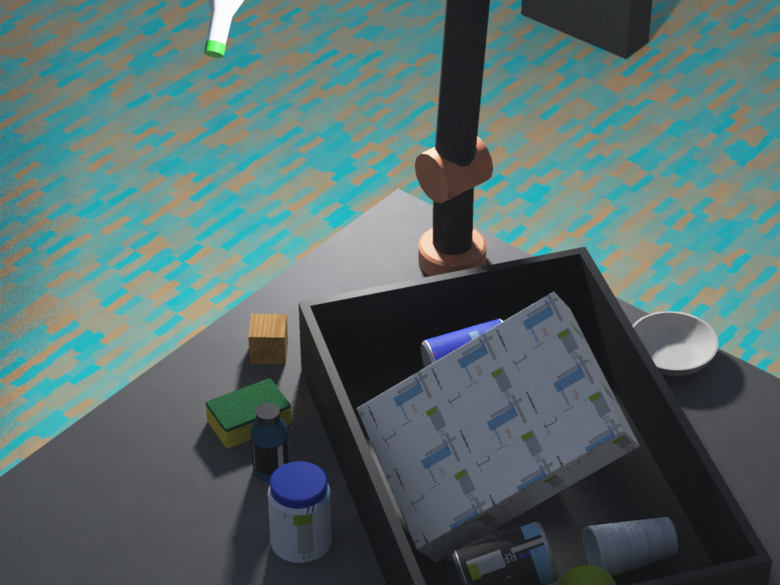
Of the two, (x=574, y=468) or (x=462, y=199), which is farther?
(x=462, y=199)

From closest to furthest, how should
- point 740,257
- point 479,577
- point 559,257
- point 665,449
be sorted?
1. point 479,577
2. point 665,449
3. point 559,257
4. point 740,257

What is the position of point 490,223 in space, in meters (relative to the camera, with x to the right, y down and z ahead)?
(0.195, -0.133, 4.029)

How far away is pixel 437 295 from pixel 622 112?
164.2 cm

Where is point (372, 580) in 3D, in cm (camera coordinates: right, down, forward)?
(-2.1, 34.7, 251.0)

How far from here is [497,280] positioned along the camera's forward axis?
2789mm

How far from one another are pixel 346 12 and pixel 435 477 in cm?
227.8

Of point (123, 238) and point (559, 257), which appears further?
point (123, 238)

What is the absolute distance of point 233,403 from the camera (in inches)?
106.33

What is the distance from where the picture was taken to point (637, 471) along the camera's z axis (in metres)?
2.65

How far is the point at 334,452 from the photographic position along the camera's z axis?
105.52 inches

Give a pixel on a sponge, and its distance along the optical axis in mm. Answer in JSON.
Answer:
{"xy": [241, 410], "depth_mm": 2690}

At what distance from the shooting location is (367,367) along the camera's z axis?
9.192 ft

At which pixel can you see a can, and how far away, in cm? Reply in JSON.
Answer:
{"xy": [509, 559], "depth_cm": 242.3}

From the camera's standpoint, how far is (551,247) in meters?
3.97

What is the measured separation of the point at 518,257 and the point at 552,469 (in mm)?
602

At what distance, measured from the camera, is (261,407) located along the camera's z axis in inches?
102.20

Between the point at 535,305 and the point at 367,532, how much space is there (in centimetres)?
34.8

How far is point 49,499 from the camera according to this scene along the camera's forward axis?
8.589 feet
